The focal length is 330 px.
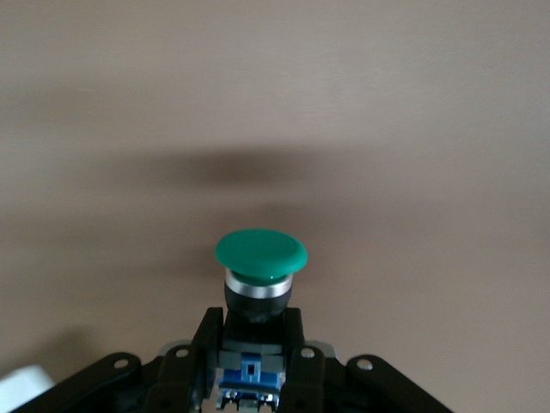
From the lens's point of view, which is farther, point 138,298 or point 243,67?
point 138,298

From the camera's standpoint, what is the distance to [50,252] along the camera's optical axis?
29.5cm

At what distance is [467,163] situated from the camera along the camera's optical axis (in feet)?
0.876

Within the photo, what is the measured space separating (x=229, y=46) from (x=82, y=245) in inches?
8.30

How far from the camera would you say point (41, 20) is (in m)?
0.250

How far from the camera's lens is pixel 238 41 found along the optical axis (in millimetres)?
250

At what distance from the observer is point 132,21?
24.8cm

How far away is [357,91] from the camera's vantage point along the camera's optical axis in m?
0.256

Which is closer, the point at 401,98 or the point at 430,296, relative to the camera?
the point at 401,98

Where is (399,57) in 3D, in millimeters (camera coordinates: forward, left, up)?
(250, -92, 114)

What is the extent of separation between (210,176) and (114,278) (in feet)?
0.429

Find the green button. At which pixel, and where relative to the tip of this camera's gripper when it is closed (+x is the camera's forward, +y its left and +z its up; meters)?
[259, 257], offset (-0.020, -0.003, 0.038)

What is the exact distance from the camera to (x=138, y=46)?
0.252m

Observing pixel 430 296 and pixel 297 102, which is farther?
pixel 430 296

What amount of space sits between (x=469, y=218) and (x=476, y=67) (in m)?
0.119

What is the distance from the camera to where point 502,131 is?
0.260 meters

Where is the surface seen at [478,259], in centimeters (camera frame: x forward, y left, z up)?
(28.6, -17.4, -4.5)

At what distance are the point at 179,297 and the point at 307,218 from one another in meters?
0.137
